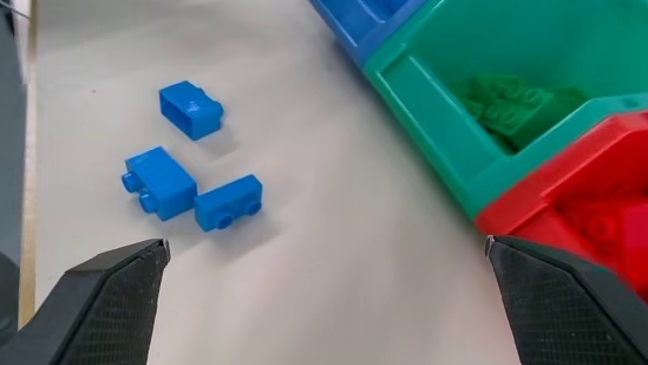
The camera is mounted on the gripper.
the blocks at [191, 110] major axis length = 3.6 centimeters.
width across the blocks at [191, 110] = 2.6 centimeters.
